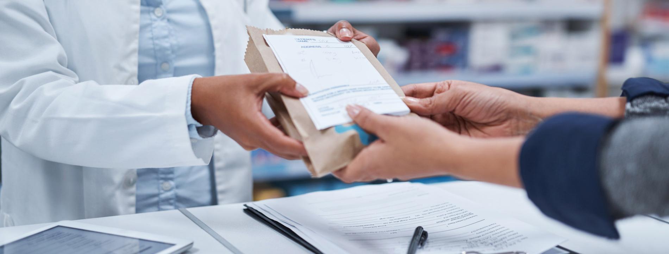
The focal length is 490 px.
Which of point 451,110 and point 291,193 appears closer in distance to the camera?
point 451,110

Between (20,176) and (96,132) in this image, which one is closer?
(96,132)

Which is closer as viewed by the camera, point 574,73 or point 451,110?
point 451,110

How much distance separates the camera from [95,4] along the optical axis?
3.09 ft

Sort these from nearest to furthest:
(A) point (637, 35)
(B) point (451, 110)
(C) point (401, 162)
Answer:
(C) point (401, 162)
(B) point (451, 110)
(A) point (637, 35)

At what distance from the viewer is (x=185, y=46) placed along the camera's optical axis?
105 centimetres

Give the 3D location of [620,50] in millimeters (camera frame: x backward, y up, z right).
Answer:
(-2447, 379, 1431)

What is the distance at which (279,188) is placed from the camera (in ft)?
7.27

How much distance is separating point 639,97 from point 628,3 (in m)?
2.42

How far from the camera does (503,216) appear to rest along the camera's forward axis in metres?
0.84

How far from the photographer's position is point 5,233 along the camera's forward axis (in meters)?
0.73

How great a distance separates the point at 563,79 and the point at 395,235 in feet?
5.96

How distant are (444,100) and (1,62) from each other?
2.53 feet

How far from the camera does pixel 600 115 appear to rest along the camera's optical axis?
55cm

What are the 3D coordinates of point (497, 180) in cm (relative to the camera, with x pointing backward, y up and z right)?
(-62, -7, 20)

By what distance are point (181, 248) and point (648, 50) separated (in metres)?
2.63

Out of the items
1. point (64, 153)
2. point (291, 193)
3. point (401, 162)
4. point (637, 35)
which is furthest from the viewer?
point (637, 35)

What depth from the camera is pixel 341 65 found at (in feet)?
2.71

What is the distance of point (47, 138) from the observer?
31.4 inches

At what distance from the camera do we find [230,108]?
73 cm

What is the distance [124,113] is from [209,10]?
358 millimetres

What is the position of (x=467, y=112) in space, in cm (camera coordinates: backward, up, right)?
(-95, 3, 26)

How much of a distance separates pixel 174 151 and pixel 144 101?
92mm
